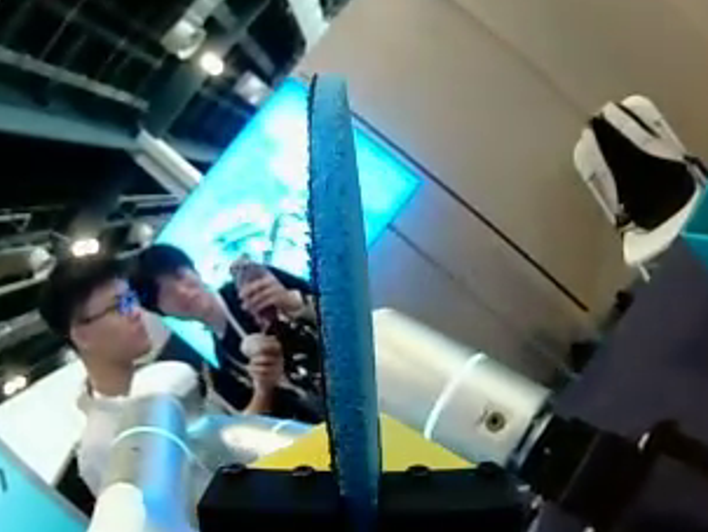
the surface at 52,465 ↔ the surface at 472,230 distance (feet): 8.7
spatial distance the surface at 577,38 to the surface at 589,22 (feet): 0.4
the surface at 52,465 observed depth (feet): 7.7
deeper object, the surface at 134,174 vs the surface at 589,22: surface at 134,174
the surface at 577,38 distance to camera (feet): 6.0
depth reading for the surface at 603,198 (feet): 5.8
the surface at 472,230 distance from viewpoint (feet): 6.5
